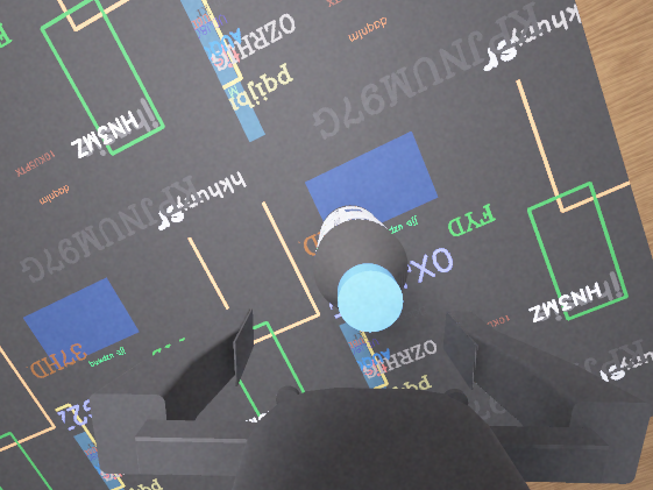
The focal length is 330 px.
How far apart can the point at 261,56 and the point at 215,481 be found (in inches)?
18.38

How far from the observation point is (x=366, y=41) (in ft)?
0.967

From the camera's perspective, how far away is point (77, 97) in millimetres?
308

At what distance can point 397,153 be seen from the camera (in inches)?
12.35

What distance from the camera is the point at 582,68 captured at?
0.297 meters

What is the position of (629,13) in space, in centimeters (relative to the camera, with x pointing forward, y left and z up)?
(95.9, -85.9, 65.9)

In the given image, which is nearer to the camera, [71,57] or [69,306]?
[71,57]

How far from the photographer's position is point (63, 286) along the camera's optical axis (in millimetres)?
347

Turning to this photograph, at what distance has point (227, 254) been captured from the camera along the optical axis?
33.7 centimetres

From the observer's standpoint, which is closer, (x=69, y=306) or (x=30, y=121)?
(x=30, y=121)

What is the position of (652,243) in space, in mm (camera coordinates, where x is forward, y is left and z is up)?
(1092, -1045, 4)

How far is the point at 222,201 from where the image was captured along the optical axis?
0.326 m

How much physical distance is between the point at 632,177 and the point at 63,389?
1468 mm

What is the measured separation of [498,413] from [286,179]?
338mm

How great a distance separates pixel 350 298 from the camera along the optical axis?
15.4 centimetres

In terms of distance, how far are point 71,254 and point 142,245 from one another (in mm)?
77

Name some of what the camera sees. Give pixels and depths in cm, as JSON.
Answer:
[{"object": "bottle", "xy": [362, 284], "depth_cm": 15.3}]
